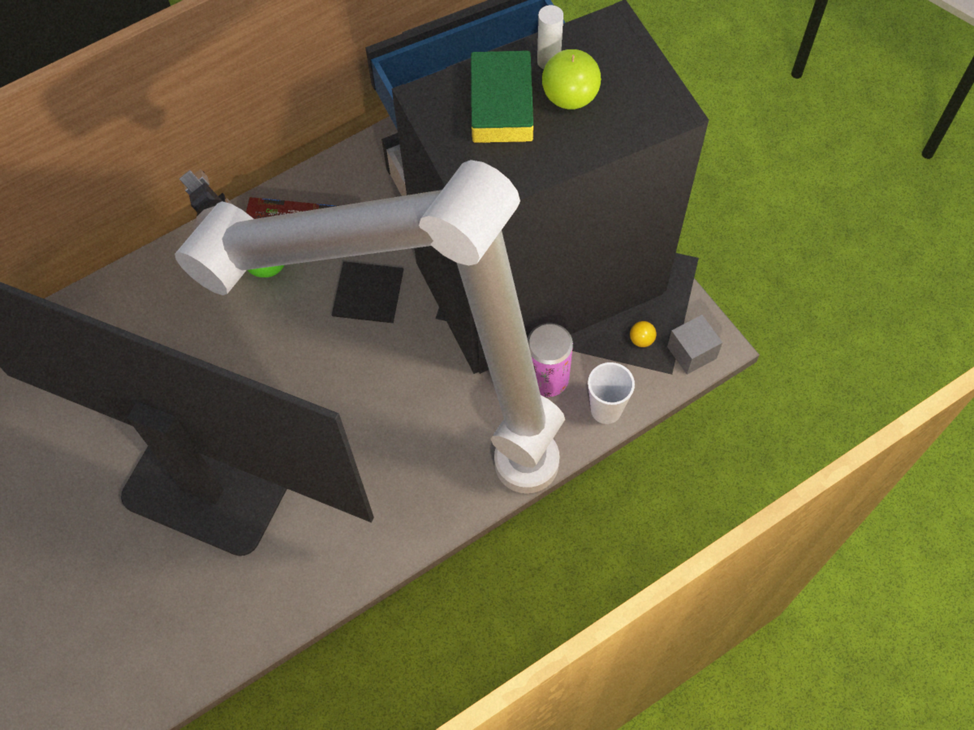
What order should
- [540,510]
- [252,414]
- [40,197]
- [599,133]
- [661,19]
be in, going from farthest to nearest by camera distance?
[661,19], [540,510], [40,197], [599,133], [252,414]

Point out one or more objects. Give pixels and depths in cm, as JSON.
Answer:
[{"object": "monitor", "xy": [186, 424], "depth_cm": 145.7}, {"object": "can", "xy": [551, 358], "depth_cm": 164.0}]

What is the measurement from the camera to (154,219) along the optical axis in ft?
6.346

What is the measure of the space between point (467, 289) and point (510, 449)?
1.213ft

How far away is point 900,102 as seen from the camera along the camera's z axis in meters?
2.880

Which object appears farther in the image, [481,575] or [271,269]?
[481,575]

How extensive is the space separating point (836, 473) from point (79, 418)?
1107 millimetres

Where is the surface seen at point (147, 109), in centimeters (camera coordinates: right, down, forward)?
(-50.6, -38.1, 172.8)

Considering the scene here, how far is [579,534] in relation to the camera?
2414 mm

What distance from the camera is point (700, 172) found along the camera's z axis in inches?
110.25

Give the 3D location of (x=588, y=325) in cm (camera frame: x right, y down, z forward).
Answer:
(15.8, -6.1, 179.4)

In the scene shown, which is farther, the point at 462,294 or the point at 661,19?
the point at 661,19

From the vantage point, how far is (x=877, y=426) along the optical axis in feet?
8.226

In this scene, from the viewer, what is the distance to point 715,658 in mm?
2253

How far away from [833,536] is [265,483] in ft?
2.754

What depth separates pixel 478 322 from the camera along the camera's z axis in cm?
131.1

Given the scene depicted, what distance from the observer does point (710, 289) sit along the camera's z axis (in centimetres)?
266.0

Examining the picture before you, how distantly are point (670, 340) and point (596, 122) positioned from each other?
43.6 centimetres
